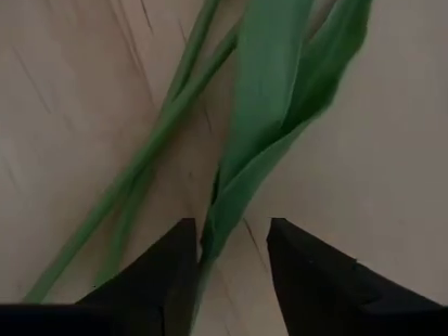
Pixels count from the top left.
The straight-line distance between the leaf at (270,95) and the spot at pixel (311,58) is 2.0 centimeters.
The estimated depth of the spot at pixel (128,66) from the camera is 10.9 centimeters.
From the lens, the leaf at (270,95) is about 9.6 centimeters away.
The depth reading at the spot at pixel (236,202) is 10.0 centimeters.
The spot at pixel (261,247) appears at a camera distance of 11.7 centimeters.
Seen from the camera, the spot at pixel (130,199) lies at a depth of 10.9 centimeters.
